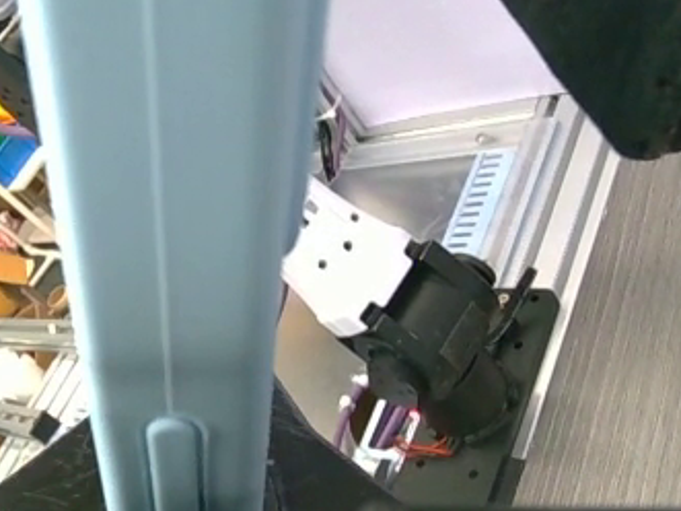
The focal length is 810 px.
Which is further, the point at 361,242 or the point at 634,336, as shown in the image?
the point at 634,336

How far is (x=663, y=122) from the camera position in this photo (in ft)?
0.223

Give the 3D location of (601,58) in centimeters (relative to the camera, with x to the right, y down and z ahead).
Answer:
(2.2, -1.7, 7.4)

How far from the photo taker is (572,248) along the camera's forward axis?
632 mm

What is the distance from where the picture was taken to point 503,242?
66.4cm

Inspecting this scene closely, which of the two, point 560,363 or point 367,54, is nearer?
point 560,363

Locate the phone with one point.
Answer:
(165, 91)

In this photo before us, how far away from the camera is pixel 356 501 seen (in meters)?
0.080

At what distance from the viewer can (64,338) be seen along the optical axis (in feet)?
2.784

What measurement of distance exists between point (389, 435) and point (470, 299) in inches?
6.42

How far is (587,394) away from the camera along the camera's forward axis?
547 millimetres

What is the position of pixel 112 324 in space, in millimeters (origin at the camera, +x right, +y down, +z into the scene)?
(-16, 5, 54)

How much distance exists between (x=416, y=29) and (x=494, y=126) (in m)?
0.113

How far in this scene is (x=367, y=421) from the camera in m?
0.623

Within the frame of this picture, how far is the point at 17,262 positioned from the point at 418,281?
2.006m

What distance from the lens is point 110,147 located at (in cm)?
4.5

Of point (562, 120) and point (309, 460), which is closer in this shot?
point (309, 460)
